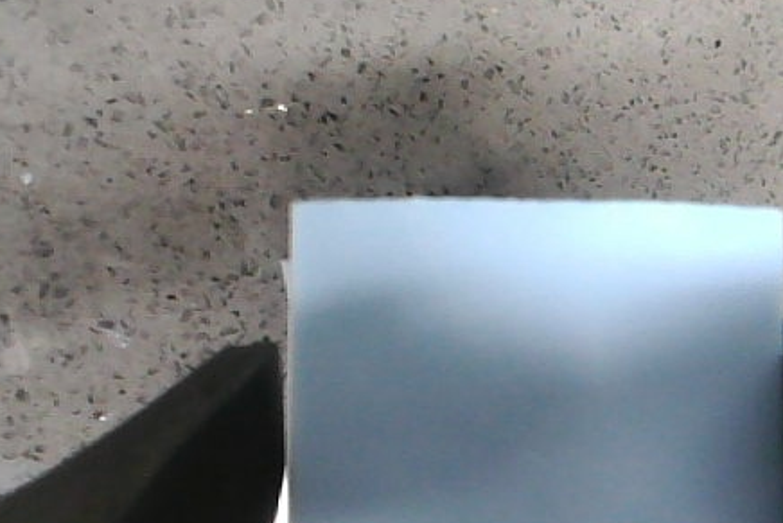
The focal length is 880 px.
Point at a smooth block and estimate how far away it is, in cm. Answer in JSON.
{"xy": [539, 435], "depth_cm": 9.8}
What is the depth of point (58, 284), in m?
0.194
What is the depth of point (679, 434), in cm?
10.1
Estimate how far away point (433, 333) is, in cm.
9.7
